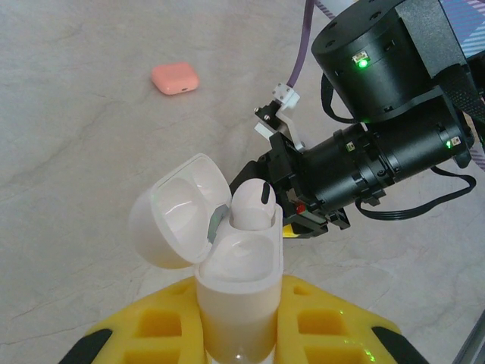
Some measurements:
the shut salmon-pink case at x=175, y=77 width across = 6.0 centimeters
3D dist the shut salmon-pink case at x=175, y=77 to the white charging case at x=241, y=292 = 36.6 centimeters
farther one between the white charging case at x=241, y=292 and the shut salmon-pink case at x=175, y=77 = the shut salmon-pink case
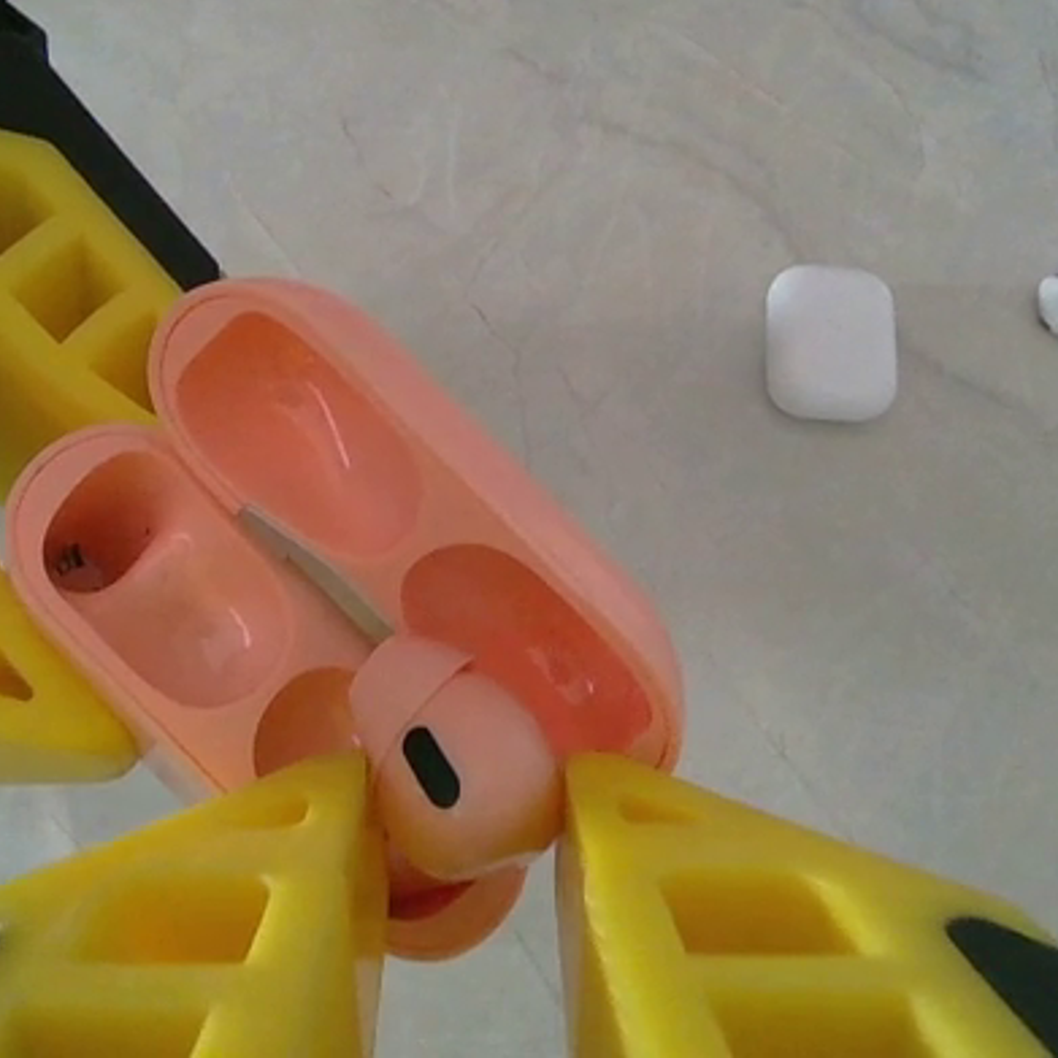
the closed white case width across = 4.6 centimeters
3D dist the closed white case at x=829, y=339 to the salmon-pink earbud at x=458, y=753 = 32.6 centimeters
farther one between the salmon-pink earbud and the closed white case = the closed white case
